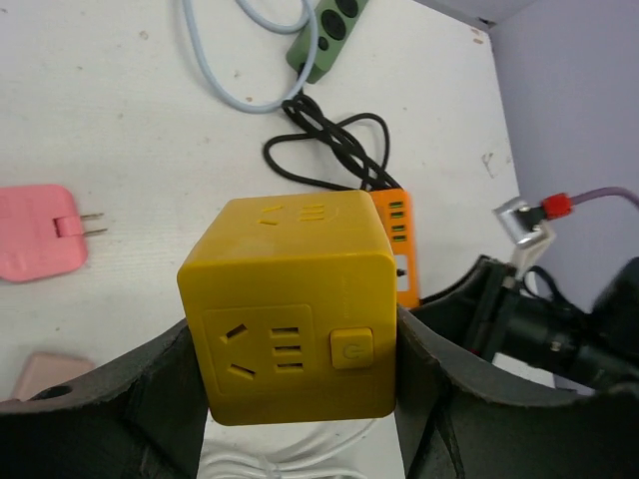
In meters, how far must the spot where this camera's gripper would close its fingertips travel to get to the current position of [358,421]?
0.330

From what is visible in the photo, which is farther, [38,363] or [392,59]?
[392,59]

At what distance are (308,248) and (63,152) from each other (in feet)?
0.948

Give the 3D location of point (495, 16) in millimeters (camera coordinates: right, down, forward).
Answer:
(334, -445, 756)

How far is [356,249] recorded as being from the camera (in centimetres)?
9.9

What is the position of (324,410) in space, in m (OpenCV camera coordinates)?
(0.000, 0.050, 0.115)

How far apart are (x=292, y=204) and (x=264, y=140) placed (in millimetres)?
290

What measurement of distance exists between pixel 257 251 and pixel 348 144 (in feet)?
1.158

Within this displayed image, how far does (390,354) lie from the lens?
0.359 ft

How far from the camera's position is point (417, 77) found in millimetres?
582

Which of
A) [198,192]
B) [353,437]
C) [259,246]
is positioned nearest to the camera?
[259,246]

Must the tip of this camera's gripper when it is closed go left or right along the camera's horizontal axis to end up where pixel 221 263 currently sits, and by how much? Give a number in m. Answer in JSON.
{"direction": "left", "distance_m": 0.018}

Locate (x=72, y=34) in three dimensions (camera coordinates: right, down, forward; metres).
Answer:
(-0.207, -0.170, 0.313)

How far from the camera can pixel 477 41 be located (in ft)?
2.329

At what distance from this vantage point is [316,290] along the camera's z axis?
100mm

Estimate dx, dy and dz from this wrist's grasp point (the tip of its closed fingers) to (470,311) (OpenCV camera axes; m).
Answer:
(0.129, 0.033, 0.175)

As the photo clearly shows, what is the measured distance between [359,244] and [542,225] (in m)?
0.271

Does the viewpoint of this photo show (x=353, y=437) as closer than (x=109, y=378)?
No

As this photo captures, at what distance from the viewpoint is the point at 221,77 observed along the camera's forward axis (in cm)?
38.8

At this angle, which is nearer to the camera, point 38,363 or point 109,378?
point 109,378

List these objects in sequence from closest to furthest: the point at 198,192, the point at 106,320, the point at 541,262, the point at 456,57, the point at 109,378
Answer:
1. the point at 109,378
2. the point at 106,320
3. the point at 198,192
4. the point at 456,57
5. the point at 541,262

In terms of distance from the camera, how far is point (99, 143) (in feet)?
1.030

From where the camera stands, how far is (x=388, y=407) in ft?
0.380

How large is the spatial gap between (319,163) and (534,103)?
0.534 meters

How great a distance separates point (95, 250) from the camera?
302mm

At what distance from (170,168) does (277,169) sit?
0.349 ft

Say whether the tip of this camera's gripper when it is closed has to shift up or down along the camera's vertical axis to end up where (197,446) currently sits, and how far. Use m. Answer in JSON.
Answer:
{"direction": "down", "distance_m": 0.036}
